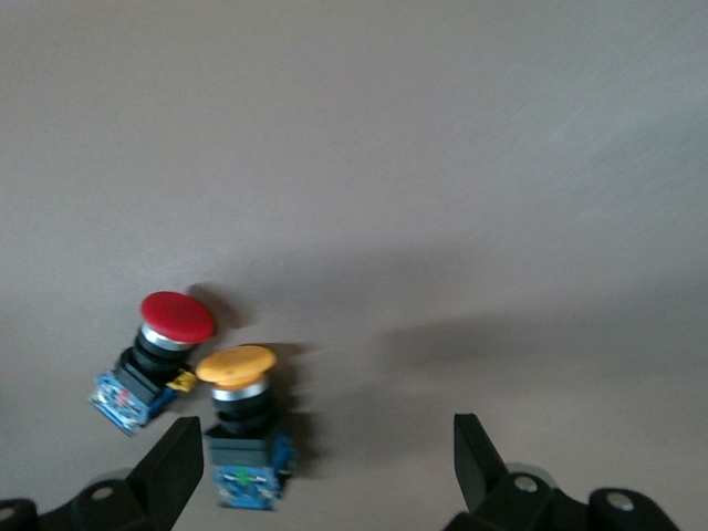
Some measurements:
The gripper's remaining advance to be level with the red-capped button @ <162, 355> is 0.06m.
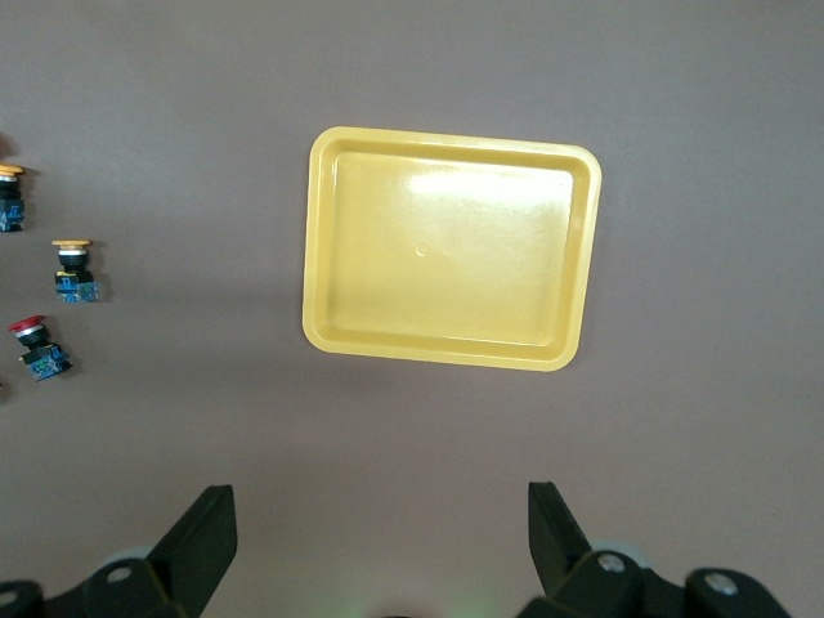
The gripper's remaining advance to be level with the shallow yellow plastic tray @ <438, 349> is 0.44m.
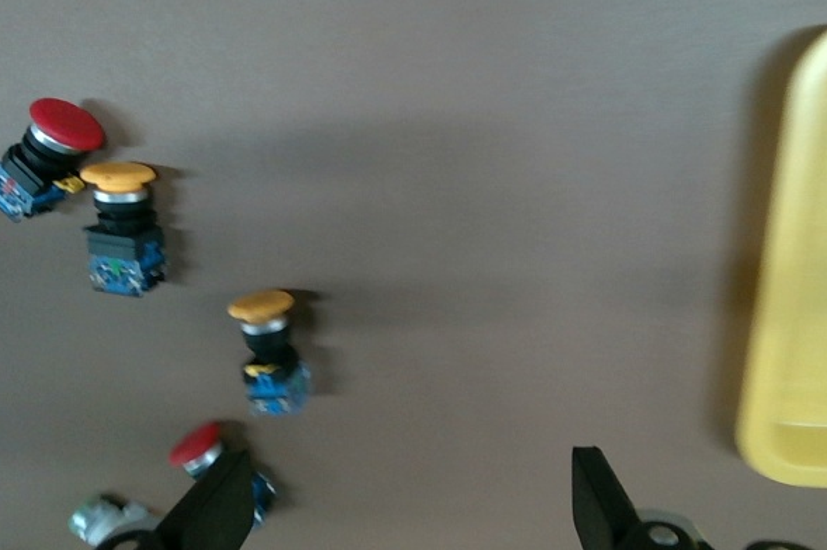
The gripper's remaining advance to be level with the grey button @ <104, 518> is 0.25m.
